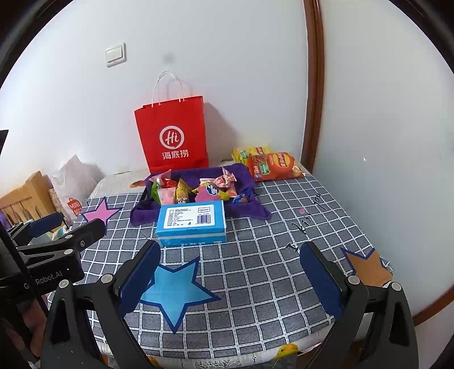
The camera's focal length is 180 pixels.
Determine whether the orange star @ (369,269) or the pink star @ (103,213) is closer to the camera. Use a full sentence. -> The nearer to the camera, of the orange star @ (369,269) and the pink star @ (103,213), is the orange star.
Does a 24 cm opening suffice to grasp the blue box @ (194,223) across its width? Reply YES or NO. -> YES
How do the blue box @ (194,223) and the blue star @ (174,290) compare, which is closer to the camera? Use a full sentence. -> In the comparison between the blue box @ (194,223) and the blue star @ (174,290), the closer to the camera is the blue star.
